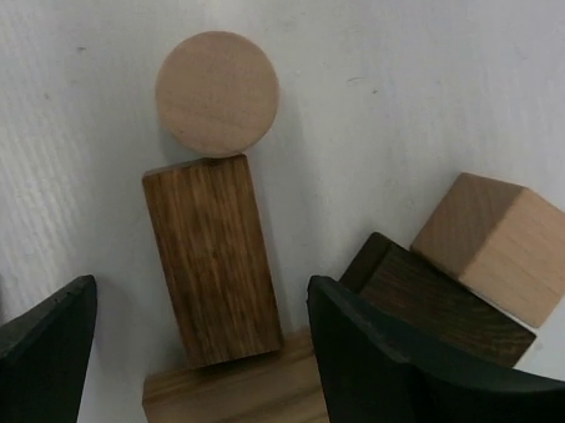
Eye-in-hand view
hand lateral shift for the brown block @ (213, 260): Right 0.2 cm.
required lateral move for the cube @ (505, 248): Right.
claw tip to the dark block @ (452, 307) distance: 7.5 cm.
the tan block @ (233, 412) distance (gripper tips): 4.2 cm.
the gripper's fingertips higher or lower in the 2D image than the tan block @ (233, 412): Higher.
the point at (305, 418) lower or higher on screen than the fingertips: Lower.
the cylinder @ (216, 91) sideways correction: Right 0.3 cm.
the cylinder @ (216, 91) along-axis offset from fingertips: 1.4 cm.
